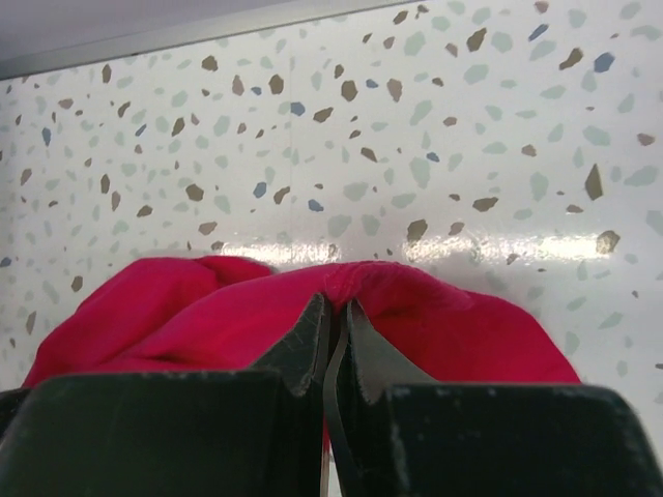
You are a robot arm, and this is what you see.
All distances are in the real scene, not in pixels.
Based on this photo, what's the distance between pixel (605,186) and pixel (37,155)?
Approximately 568 millimetres.

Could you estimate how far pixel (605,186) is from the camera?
Approximately 301 millimetres.

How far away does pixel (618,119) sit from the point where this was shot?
Approximately 299 millimetres.

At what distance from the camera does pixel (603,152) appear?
Approximately 301 millimetres.

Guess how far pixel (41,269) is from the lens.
Approximately 452 millimetres.

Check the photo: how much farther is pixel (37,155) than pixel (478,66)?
Approximately 131 millimetres.

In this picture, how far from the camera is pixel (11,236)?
Approximately 466 millimetres.

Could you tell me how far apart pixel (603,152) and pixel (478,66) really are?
Approximately 117 millimetres.

